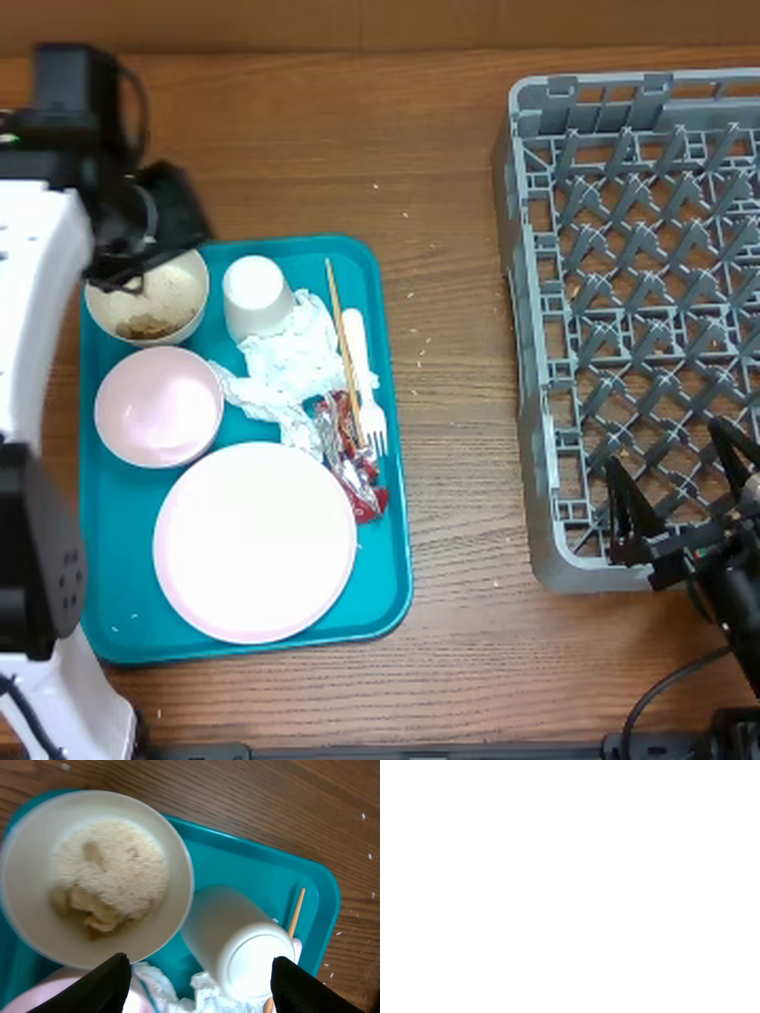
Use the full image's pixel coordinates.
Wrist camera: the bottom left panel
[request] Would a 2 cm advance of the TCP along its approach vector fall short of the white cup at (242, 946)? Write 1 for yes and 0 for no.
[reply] 1
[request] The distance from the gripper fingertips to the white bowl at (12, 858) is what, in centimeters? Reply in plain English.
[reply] Approximately 13.1 cm.
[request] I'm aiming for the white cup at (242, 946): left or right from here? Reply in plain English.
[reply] Right, that's it.
